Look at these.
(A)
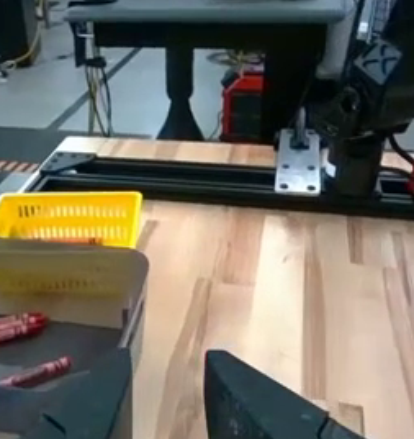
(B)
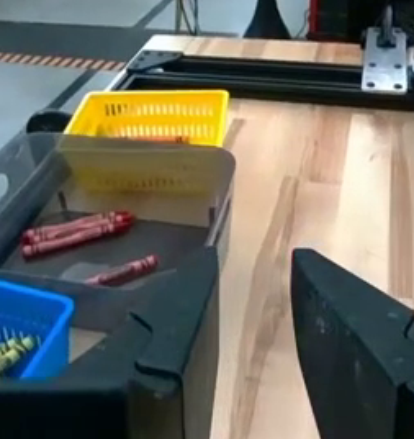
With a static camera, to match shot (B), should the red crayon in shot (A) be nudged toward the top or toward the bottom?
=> toward the top
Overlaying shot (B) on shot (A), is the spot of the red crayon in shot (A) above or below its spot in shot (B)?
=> below
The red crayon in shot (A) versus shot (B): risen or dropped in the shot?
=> dropped
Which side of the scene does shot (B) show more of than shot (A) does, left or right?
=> left
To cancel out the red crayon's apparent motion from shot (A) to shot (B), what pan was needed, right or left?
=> right
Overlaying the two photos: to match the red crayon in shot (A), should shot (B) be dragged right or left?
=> left
